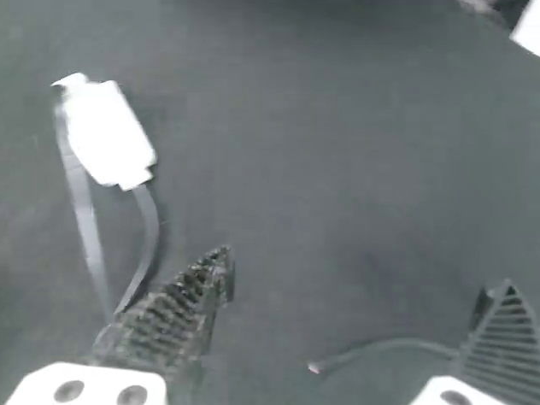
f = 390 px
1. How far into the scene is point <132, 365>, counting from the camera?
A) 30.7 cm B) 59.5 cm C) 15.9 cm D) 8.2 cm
D
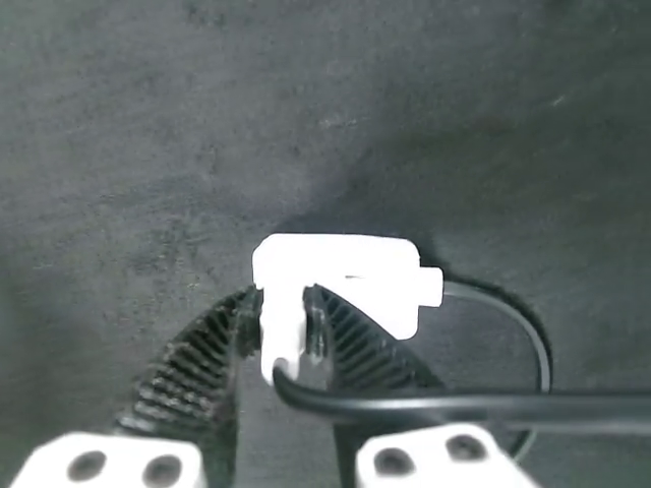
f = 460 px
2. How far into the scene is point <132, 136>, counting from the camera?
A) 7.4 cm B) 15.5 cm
B
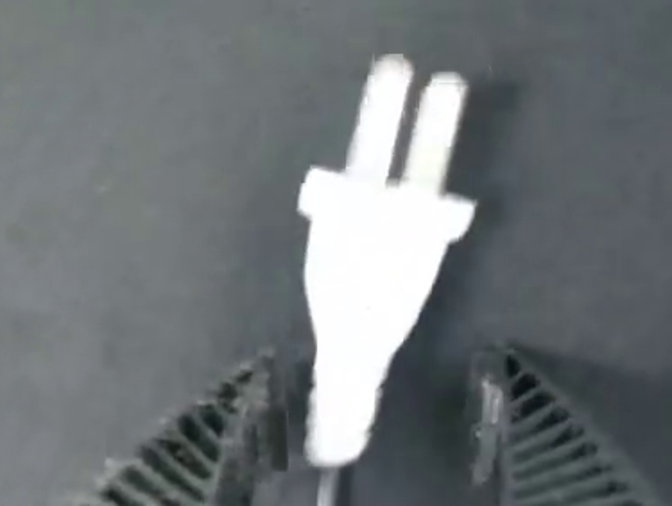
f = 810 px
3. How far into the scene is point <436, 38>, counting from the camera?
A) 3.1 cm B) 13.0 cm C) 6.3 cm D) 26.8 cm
B
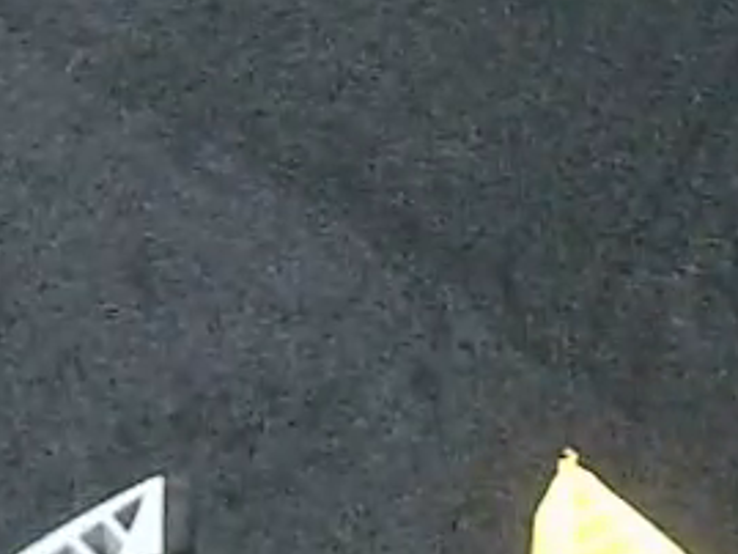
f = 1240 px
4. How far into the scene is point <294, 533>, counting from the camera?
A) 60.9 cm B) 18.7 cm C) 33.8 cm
B
